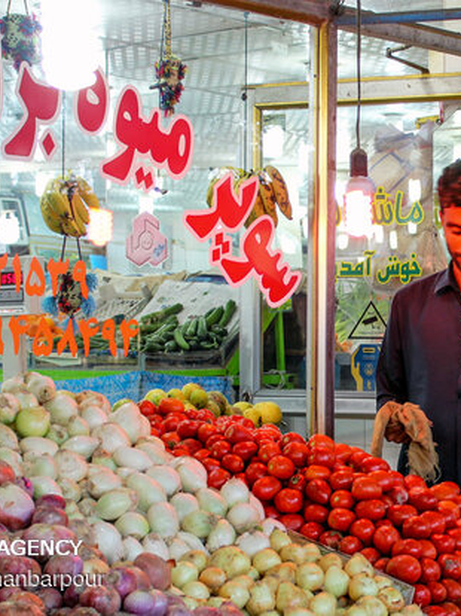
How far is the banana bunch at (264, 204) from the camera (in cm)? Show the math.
Endpoints: (206, 197), (289, 197)
Physical size ~ 38.4 cm
Size in the image = 289 - 206 = 83 px
Focal length ~ 850 px
Depth = focal length * physical size / size in the image = 850 * 38.4 / 83 = 393.3 cm
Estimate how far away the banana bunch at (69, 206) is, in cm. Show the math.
Endpoints: (71, 174), (71, 237)
Physical size ~ 27.9 cm
Size in the image = 237 - 174 = 63 px
Depth = focal length * physical size / size in the image = 850 * 27.9 / 63 = 376.4 cm
